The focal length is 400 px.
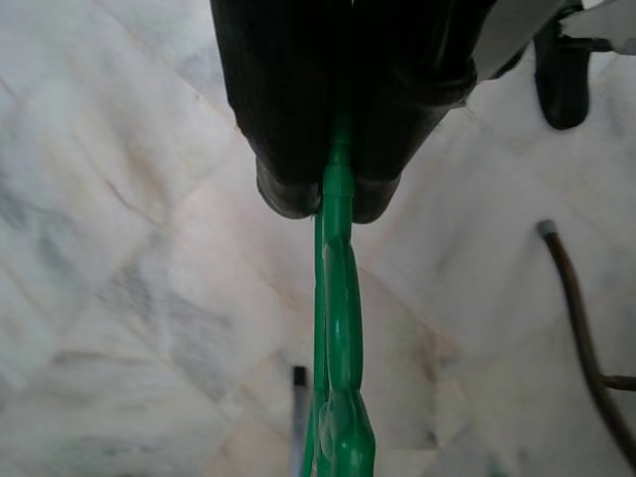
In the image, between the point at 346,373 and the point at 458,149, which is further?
the point at 458,149

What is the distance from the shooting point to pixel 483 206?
0.59m

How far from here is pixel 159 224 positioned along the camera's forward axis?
23.61 inches

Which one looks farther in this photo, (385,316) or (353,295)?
(385,316)

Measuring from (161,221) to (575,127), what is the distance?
63.5 centimetres

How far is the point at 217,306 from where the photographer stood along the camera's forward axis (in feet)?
2.01

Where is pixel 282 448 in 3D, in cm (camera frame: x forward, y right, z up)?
(63.2, -5.8, -32.4)

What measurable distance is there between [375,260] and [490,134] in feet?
0.83

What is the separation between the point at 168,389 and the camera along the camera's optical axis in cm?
62.4

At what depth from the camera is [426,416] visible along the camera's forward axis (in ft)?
2.05

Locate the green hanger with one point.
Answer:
(336, 327)

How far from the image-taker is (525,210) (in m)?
0.59

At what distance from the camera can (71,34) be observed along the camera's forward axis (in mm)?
567

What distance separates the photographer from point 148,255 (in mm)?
605

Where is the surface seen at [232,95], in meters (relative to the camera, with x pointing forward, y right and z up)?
(0.063, -0.014, 0.024)

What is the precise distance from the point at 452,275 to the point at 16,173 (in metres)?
0.68

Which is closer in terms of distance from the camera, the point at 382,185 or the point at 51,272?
the point at 382,185

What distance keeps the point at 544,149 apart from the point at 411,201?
0.21 meters
